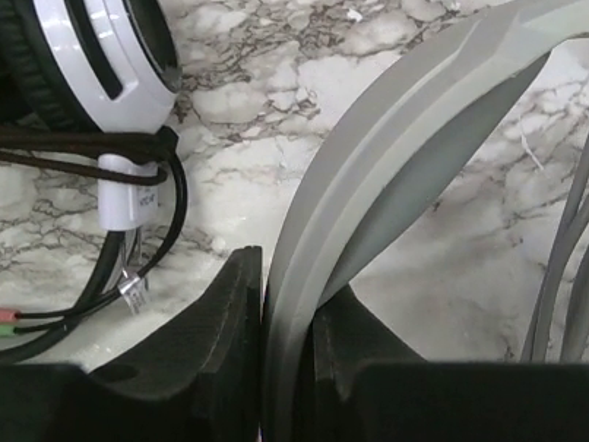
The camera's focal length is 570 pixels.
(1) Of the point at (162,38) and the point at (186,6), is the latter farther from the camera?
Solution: yes
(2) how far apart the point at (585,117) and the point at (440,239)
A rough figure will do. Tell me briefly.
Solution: Close to 10 cm.
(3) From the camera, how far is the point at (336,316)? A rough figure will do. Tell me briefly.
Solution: Roughly 10 cm.
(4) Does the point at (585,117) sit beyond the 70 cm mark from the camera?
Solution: no
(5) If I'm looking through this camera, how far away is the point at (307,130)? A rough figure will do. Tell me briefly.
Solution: 31 cm, roughly.
